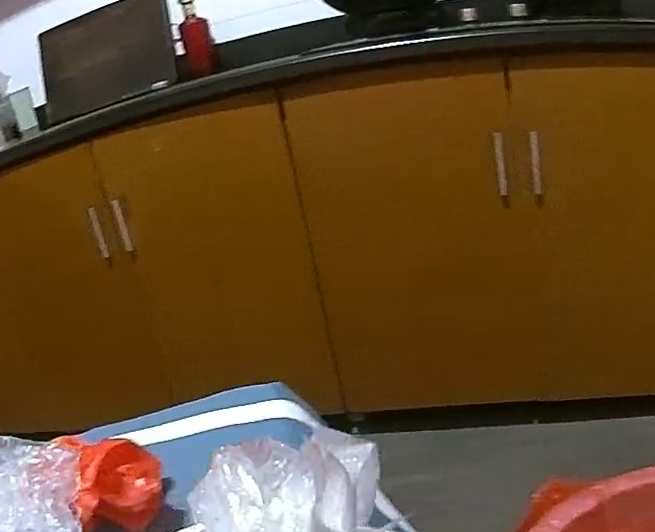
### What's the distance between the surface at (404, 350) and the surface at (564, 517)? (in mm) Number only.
848

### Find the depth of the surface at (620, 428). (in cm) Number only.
109.2

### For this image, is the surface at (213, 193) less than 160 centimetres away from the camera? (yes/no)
yes

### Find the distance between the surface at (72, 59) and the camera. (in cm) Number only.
157.2

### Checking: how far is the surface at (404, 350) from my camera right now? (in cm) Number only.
114.9

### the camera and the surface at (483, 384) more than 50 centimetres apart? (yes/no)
yes

